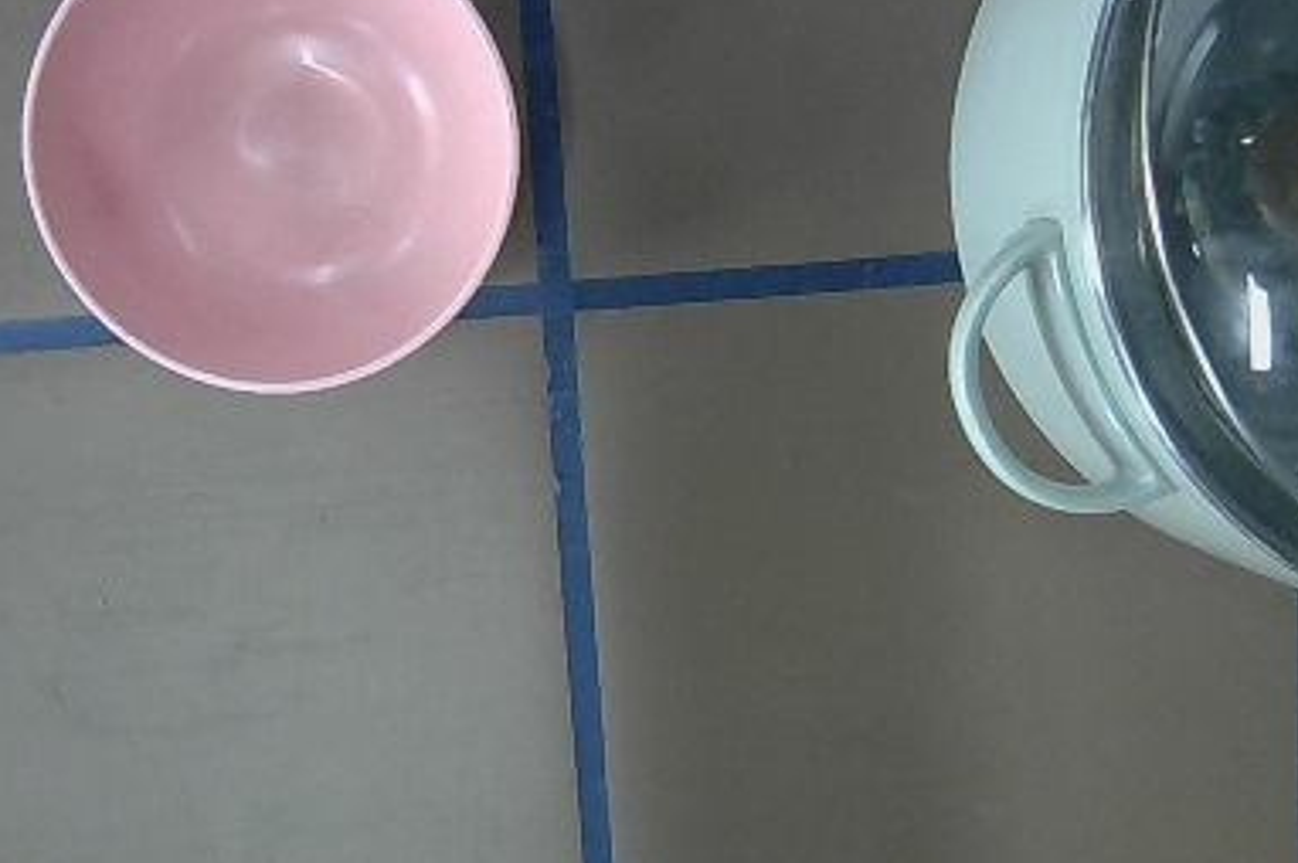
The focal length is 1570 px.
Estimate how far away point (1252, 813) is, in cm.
52.2
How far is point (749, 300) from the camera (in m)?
0.494
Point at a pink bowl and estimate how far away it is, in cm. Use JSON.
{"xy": [270, 117], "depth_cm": 47.0}
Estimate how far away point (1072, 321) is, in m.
0.383
